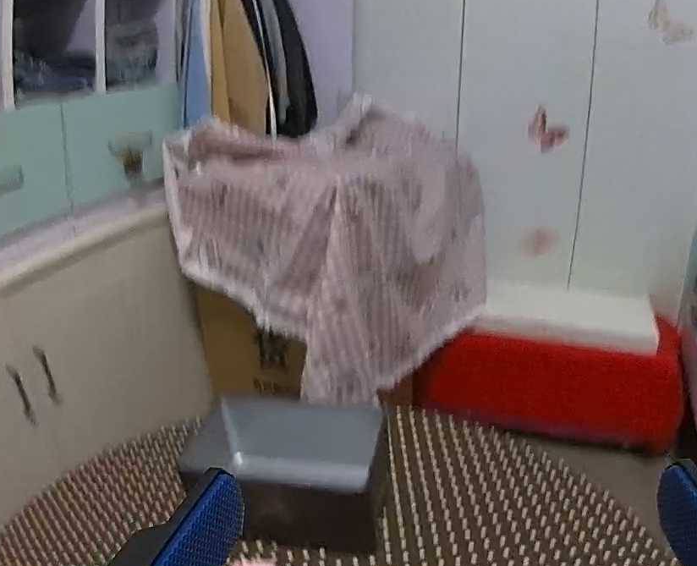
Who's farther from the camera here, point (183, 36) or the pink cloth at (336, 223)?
My answer is point (183, 36).
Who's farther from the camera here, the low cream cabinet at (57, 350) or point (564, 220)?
My answer is point (564, 220).
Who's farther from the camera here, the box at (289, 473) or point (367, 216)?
My answer is point (367, 216).
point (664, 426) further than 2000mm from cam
No.
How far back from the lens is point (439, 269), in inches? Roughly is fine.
That's 52in.
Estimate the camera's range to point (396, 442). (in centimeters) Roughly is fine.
Estimated at 46cm.
